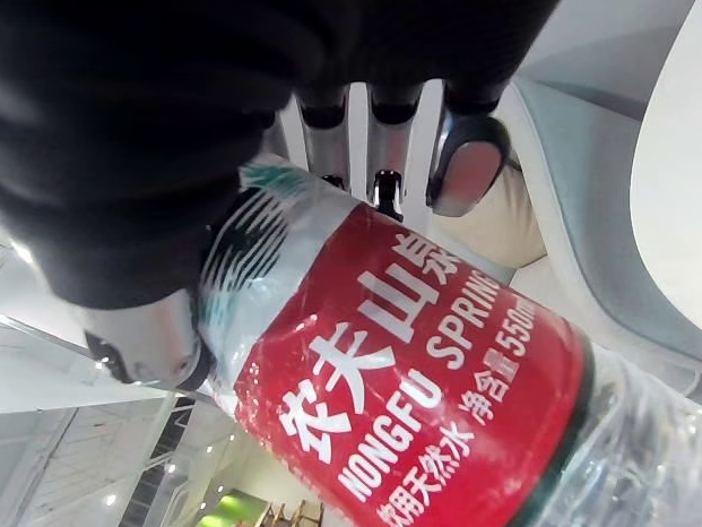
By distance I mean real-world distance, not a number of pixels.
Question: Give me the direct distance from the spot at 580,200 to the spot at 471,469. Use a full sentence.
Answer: The distance from the spot at 580,200 to the spot at 471,469 is 634 millimeters.

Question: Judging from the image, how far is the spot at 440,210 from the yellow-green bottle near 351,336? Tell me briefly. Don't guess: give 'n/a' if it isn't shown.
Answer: n/a

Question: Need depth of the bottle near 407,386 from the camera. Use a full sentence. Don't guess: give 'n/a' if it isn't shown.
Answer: The image puts the bottle near 407,386 at a depth of 65 millimeters.

